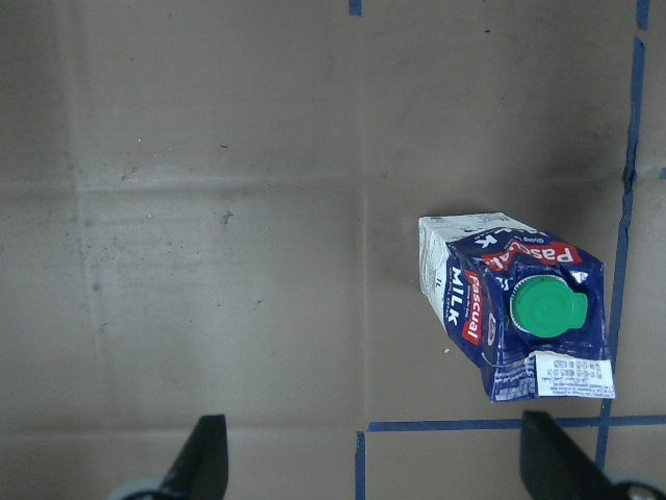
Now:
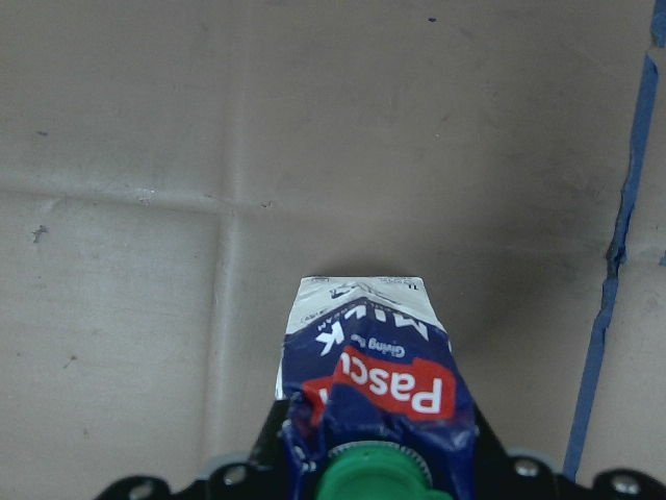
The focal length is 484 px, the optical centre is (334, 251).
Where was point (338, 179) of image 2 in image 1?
[433, 150]
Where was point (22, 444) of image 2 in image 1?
[226, 369]
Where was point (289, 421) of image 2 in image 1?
[487, 268]
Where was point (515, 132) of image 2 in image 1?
[552, 101]
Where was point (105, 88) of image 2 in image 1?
[265, 108]
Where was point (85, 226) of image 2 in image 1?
[260, 207]
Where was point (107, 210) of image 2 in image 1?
[274, 194]
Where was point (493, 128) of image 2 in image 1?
[536, 100]
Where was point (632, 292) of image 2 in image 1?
[643, 200]
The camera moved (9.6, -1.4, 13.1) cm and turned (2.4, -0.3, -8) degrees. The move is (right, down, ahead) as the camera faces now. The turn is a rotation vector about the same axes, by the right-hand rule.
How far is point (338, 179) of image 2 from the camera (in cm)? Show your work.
Match in image 1: (433, 150)
Lens distortion: small
With the camera's turn undone = (433, 150) rotated by (-2.4, 0.3, 8) degrees = (447, 186)
Parallax in x = 447 - 338 = 109 px
Pixels from centre = 447 - 334 = 113 px
Depth = (focal length * move right - pixels from centre * move ahead) / parallax = (484 * 9.6 - 113 * 13.1) / 109 = (4646.4 - 1480.3) / 109 = 3166.1 / 109 = 29.0 cm
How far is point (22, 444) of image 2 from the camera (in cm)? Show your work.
Match in image 1: (226, 369)
Lens distortion: small
With the camera's turn undone = (226, 369) rotated by (-2.4, 0.3, 8) degrees = (211, 374)
Parallax in x = 211 - 22 = 189 px
Pixels from centre = 211 - 334 = -123 px
Depth = (focal length * move right - pixels from centre * move ahead) / parallax = (484 * 9.6 - (-123) * 13.1) / 189 = (4646.4 - (-1611.3)) / 189 = 6257.7 / 189 = 33.1 cm
